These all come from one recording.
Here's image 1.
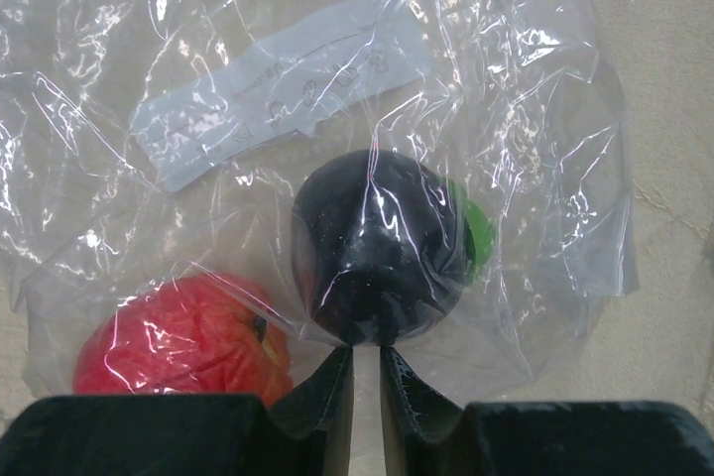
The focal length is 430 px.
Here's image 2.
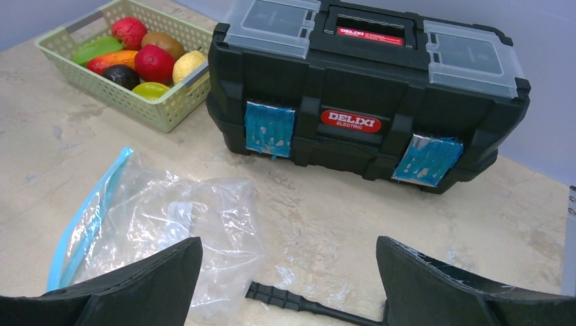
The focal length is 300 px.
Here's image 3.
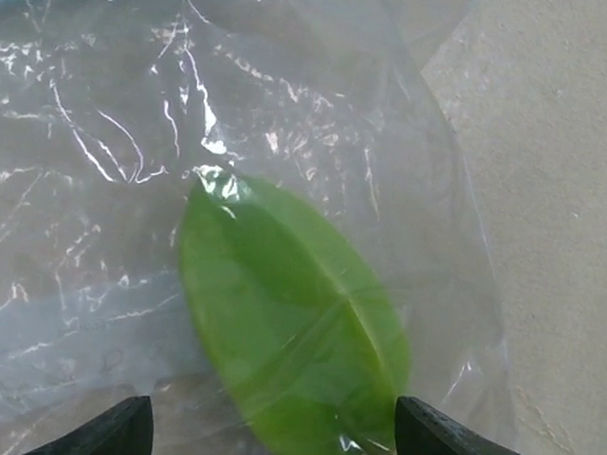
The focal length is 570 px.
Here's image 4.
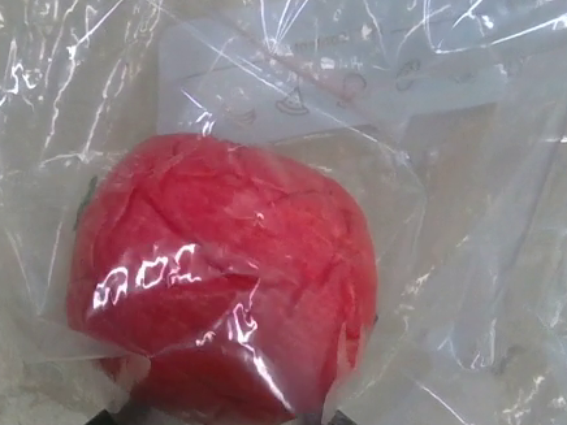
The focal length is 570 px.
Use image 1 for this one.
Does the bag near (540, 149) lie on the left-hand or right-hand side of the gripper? right
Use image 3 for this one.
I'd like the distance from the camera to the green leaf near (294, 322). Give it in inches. 6
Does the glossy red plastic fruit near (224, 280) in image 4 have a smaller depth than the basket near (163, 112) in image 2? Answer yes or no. Yes.
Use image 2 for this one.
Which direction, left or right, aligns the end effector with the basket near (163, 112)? left
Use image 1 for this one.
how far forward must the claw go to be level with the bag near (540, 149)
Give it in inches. 3
